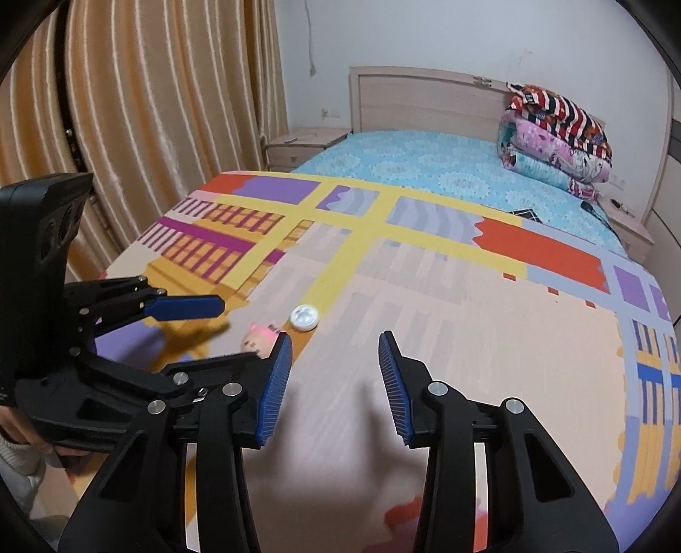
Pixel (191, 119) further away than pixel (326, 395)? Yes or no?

yes

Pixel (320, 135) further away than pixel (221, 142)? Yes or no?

yes

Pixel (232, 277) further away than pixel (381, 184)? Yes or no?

no

